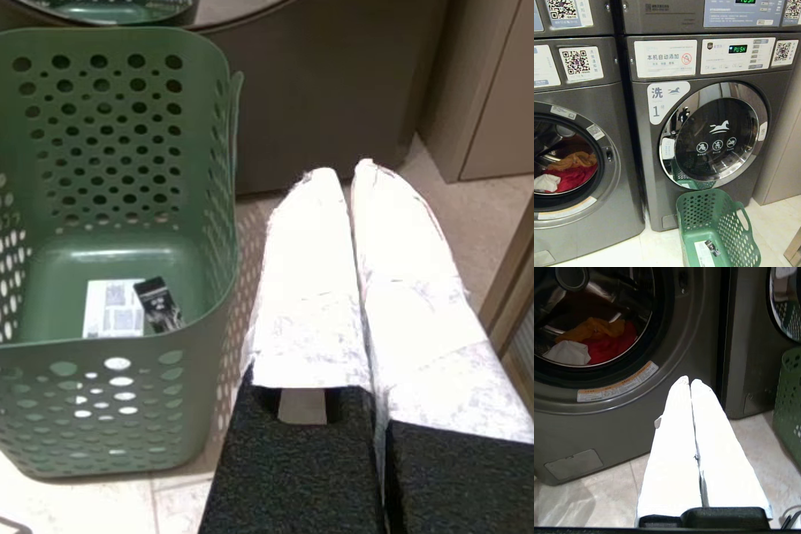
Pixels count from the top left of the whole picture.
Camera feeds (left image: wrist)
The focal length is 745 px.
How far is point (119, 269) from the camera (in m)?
0.94
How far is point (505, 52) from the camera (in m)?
0.91
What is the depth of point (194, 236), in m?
0.93
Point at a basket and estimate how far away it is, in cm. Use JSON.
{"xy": [52, 263], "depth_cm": 92.2}
